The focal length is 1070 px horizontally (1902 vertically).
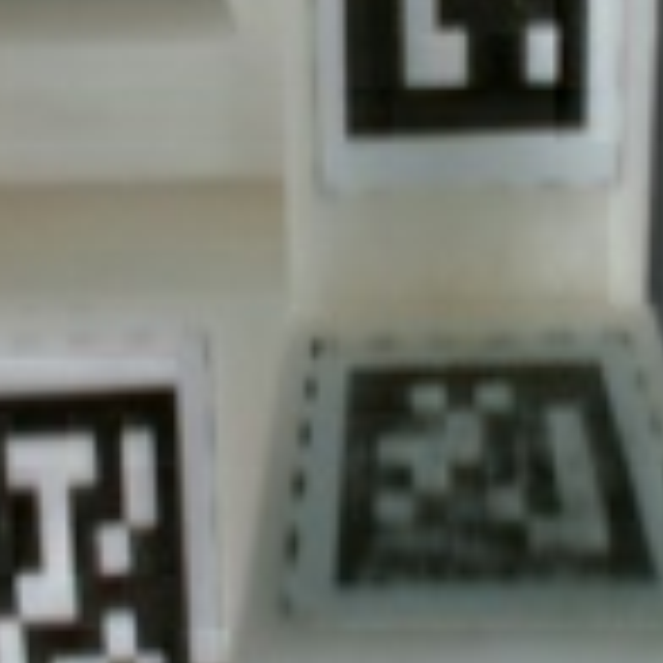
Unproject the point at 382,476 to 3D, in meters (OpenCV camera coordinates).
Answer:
(0.003, 0.006, 0.072)

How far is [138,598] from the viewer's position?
0.106 metres

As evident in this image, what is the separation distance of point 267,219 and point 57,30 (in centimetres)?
2.2

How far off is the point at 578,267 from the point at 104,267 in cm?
4.3

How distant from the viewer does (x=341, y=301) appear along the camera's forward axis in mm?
95

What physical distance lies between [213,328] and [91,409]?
1.2cm

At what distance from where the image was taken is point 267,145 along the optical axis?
0.101 meters

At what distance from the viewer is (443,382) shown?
0.264 ft

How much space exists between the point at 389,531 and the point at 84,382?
0.042m

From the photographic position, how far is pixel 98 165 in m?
0.103

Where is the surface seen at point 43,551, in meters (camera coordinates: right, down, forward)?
(-0.027, 0.012, 0.105)

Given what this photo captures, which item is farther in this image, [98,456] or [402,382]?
[98,456]

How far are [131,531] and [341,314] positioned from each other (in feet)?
0.080

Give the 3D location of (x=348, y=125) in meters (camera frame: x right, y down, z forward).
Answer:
(0.001, -0.010, 0.091)

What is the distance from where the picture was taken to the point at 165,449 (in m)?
0.101

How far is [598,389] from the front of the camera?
0.078 m

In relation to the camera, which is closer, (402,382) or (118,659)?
(402,382)

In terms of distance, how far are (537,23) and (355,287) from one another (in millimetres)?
21

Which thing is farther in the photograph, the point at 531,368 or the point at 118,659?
the point at 118,659

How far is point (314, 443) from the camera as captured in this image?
7.6 centimetres

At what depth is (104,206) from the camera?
103 mm
